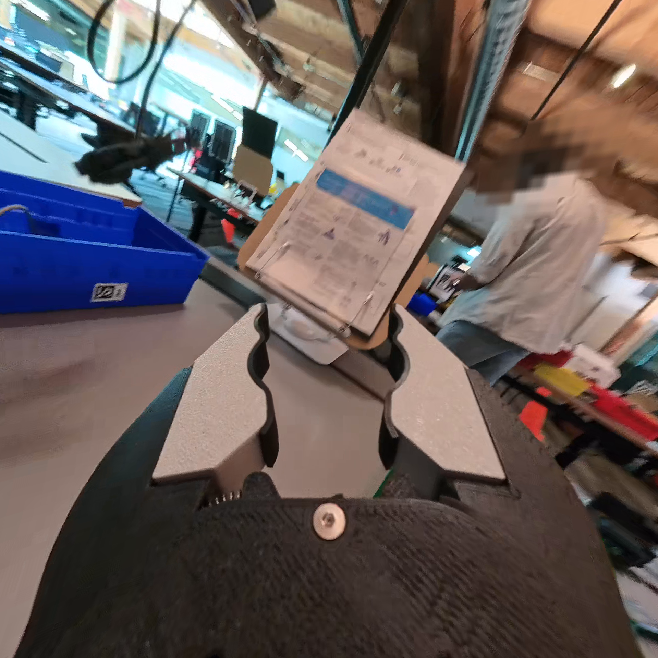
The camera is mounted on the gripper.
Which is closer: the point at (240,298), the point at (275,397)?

point at (275,397)

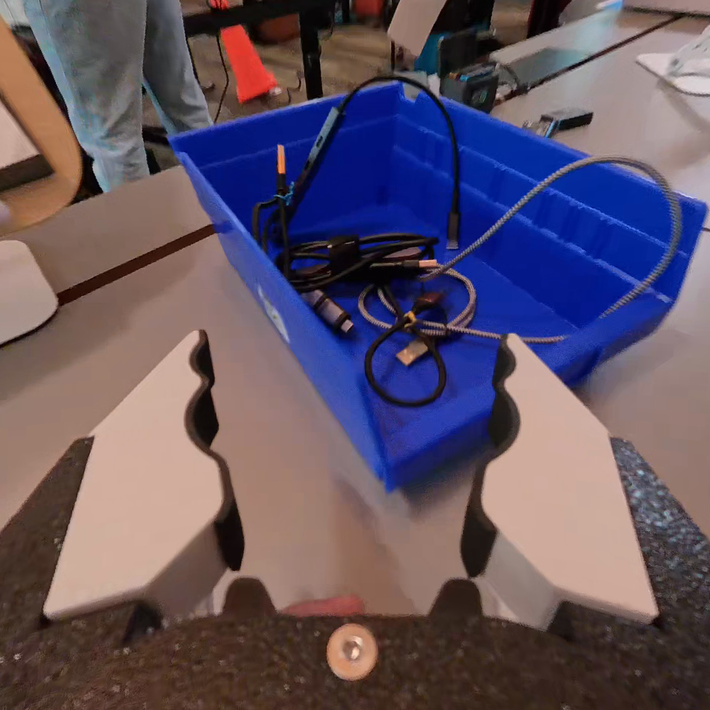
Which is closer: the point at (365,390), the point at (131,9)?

point at (365,390)

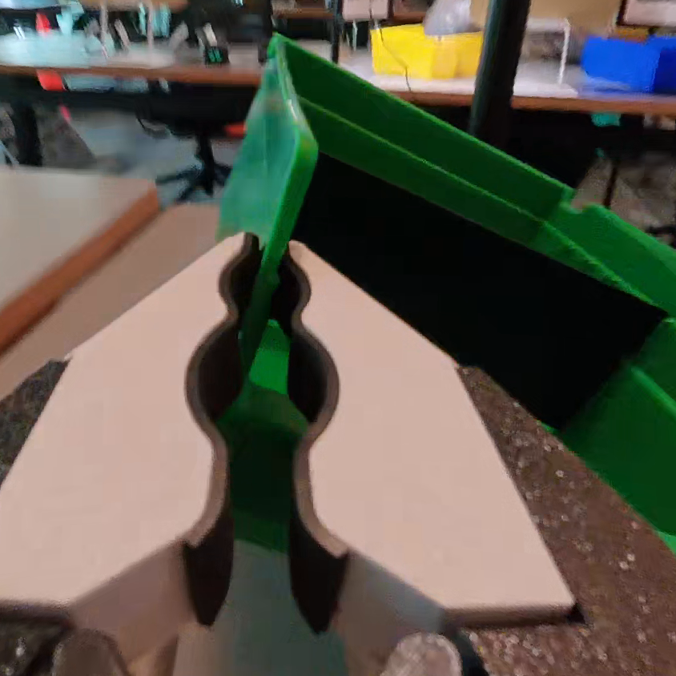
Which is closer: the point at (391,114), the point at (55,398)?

point at (55,398)

